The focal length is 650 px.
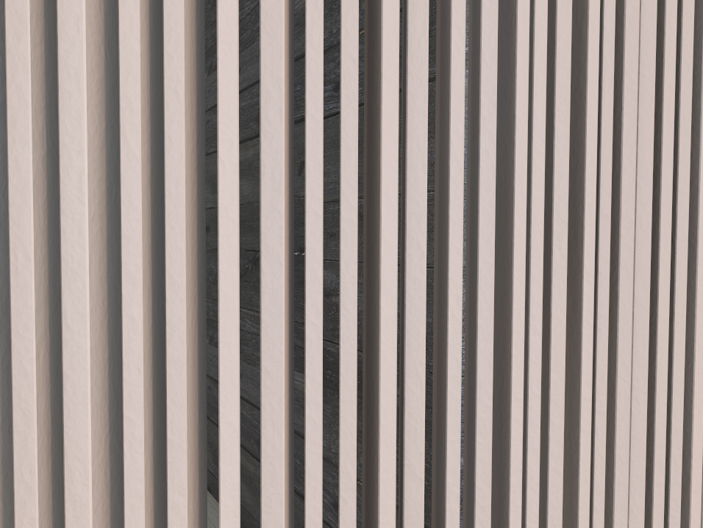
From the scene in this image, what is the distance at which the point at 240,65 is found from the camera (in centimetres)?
212

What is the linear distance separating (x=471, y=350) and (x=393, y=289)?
0.38ft

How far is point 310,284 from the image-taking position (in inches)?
17.5

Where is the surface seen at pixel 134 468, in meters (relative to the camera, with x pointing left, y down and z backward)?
(0.13, 0.12, -0.39)

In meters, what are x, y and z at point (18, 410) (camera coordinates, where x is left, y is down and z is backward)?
(0.18, 0.08, -0.36)

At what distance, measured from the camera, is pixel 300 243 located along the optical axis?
1.73 meters

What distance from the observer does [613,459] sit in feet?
1.99

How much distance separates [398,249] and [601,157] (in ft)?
2.45

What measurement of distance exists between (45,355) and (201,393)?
0.11 m

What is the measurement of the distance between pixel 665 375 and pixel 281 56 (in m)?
0.47

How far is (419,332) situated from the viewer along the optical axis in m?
0.49

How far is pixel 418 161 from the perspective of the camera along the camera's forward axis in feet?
1.58

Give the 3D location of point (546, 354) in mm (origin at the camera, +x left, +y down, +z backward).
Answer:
(-172, 80, -571)

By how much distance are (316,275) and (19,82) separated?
21 cm

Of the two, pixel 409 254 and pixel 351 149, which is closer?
pixel 351 149

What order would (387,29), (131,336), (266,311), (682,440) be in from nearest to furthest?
(131,336) → (266,311) → (387,29) → (682,440)

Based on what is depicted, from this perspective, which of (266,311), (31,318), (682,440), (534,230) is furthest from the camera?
(682,440)

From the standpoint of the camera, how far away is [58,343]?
1.31ft

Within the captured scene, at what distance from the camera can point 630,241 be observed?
0.59 meters

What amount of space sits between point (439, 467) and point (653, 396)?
25 centimetres

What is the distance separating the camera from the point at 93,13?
38 cm

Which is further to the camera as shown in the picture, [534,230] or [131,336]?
[534,230]
